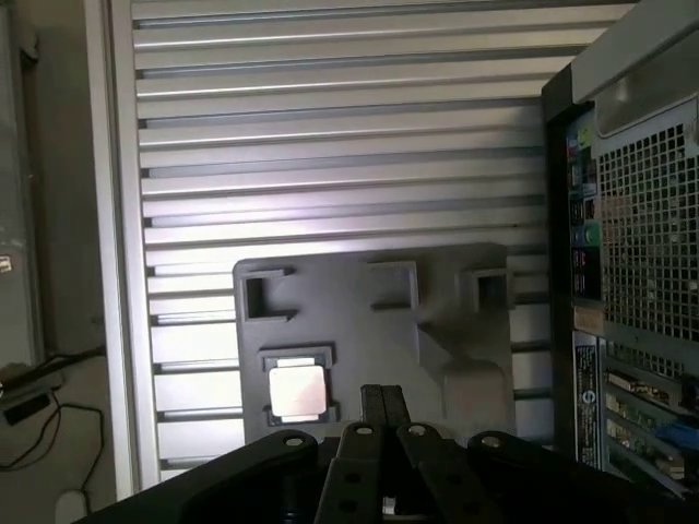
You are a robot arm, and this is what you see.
### Say how much deeper point (67, 179) sits than point (387, 97). Measure in metres.
~0.81 metres

### Which is nearer in depth, point (46, 186) or point (553, 293)?
point (553, 293)

### What's the camera depth reading for point (473, 288)? Measure in metres.
~0.30 metres

### Point (66, 66) is less than 2 metres from camera, true? Write 1 for yes and 0 for no.
1

### depth from camera for point (75, 479)
Measure in metres.
~1.17 metres

### What's the as-the-crow-flies distance from point (553, 293) to point (66, 66)? Measure in metres.
~1.36 metres

### Distance, point (387, 97) to point (75, 479)? Measure in metres.
~1.35 metres

